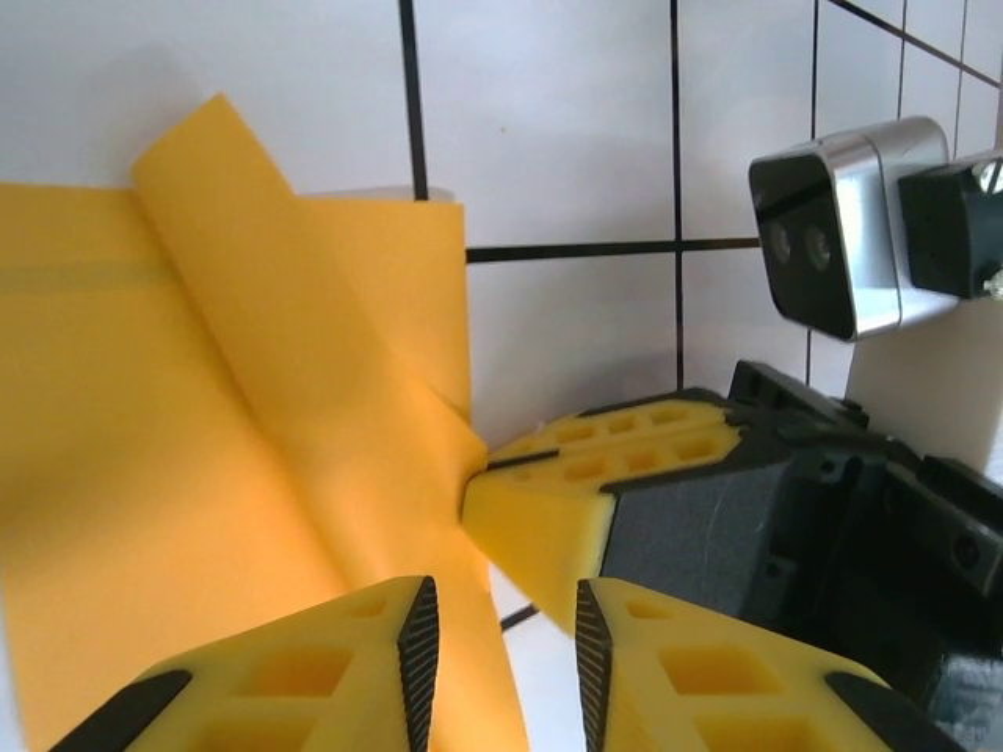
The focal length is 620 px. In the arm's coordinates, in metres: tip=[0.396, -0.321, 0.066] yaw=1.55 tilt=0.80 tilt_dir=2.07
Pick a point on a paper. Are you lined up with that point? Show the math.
Paper: at (188, 470)
Where the gripper would land if lowered vertically: (351, 526)
Offset right in the image ≈ -0.029 m
Offset up in the image ≈ 0.015 m
Image right, in the arm's axes = (cos(yaw), sin(yaw)) = (cos(1.55), sin(1.55)) = (0.021, 1.000)
Image up, in the arm's axes = (-sin(yaw), cos(yaw)) = (-1.000, 0.021)
Move = offset right * image right + offset up * image up = -0.029 * (0.021, 1.000) + 0.015 * (-1.000, 0.021) = (-0.016, -0.029) m
New position = tip + move = (0.396, -0.321) + (-0.016, -0.029) = (0.380, -0.350) m
Length of the move = sqrt((-0.016)^2 + (-0.029)^2) = 0.033 m
Lined up (within 0.02 m)? 0.033 >= 0.02, so no
